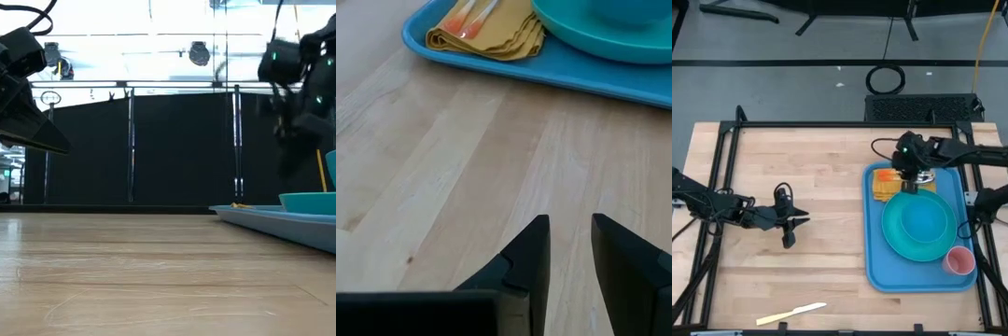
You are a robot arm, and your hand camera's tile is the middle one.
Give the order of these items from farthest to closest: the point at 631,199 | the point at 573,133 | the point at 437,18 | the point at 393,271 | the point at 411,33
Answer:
the point at 437,18 → the point at 411,33 → the point at 573,133 → the point at 631,199 → the point at 393,271

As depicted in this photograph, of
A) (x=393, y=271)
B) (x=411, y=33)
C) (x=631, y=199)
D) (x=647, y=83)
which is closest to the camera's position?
(x=393, y=271)

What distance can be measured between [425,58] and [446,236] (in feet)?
0.638

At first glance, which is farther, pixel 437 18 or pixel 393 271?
pixel 437 18

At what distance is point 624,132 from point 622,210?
84 mm

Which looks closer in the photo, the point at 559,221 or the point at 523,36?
the point at 559,221

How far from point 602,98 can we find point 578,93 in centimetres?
2.4

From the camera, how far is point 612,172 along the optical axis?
234 millimetres

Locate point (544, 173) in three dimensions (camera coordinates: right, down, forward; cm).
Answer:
(3.2, 0.5, 23.6)

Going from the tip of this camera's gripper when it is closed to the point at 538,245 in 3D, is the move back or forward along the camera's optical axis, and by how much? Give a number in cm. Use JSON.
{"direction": "back", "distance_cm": 2.9}

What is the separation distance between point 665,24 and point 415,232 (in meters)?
0.381

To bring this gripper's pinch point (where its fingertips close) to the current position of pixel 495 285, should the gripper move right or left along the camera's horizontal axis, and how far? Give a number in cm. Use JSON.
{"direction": "left", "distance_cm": 2.5}

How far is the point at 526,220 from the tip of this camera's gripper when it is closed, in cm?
10.5

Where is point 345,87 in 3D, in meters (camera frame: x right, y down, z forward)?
(-0.153, -0.079, 0.315)

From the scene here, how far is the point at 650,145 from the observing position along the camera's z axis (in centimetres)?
25.0

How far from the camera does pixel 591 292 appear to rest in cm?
17.7

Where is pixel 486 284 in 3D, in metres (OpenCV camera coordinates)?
(-0.003, 0.023, 0.061)

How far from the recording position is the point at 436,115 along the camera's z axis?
0.284 meters

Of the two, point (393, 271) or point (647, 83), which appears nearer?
point (393, 271)

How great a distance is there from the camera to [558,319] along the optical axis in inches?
6.64

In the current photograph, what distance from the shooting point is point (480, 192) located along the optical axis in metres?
0.227

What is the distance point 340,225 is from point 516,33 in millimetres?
266

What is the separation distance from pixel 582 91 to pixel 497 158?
121 millimetres

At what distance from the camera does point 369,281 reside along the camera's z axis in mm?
190

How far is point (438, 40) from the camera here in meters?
0.341

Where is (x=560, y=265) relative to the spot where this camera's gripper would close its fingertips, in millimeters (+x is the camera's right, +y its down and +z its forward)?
(13, 42, 81)

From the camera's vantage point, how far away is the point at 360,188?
9.26 inches
